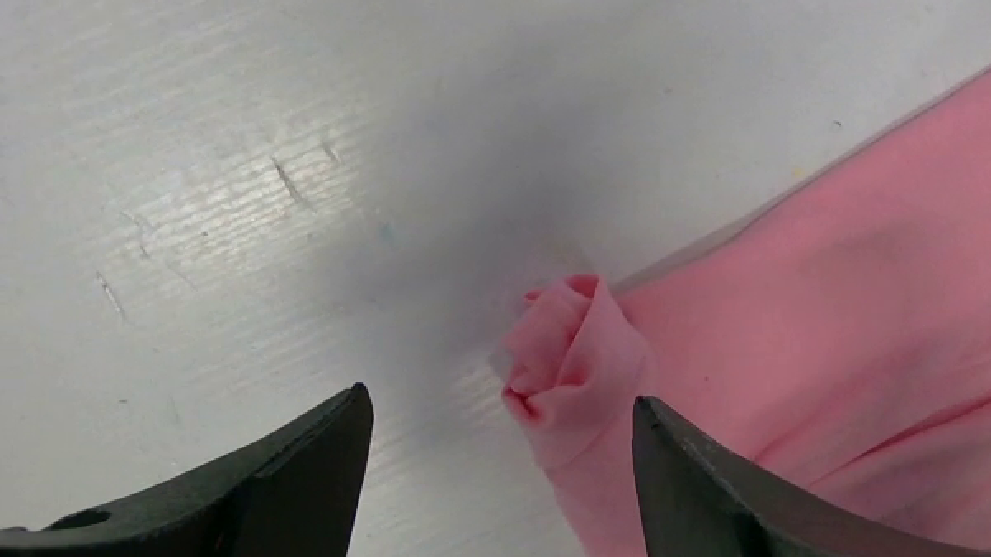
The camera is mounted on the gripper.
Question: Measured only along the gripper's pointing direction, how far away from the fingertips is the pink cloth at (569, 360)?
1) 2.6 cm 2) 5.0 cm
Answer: 2) 5.0 cm

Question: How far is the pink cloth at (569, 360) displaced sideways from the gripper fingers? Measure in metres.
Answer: 0.020 m right

